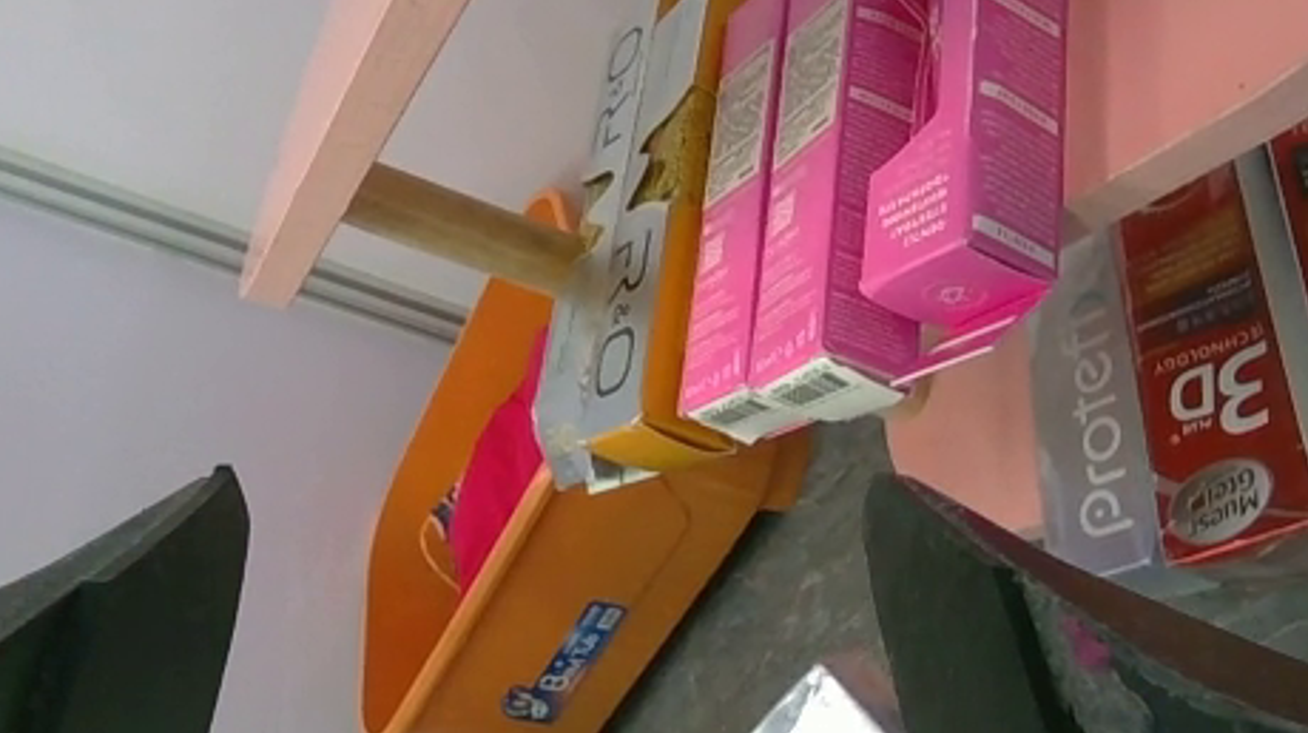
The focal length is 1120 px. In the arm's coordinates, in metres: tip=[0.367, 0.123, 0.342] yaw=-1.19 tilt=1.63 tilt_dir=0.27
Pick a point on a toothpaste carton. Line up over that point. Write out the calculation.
Toothpaste carton: pixel (962, 225)
Spot straight below the gripper: (1241, 728)
Error right in the image ~ 0.012 m, after correcting for the viewing angle (in raw pixels, the point is left of the landing spot)
Error up in the image ~ 0.109 m
Image right, in the arm's axes = (cos(yaw), sin(yaw)) = (cos(-1.19), sin(-1.19)) = (0.372, -0.928)
Image up, in the arm's axes = (-sin(yaw), cos(yaw)) = (0.928, 0.372)
Move = error right * image right + error up * image up = 0.012 * (0.372, -0.928) + 0.109 * (0.928, 0.372) = (0.106, 0.029) m
New position = tip + move = (0.367, 0.123) + (0.106, 0.029) = (0.473, 0.152) m
Length of the move = sqrt(0.106**2 + 0.029**2) = 0.110 m
Already lined up (within 0.02 m)? 0.110 >= 0.02, so no
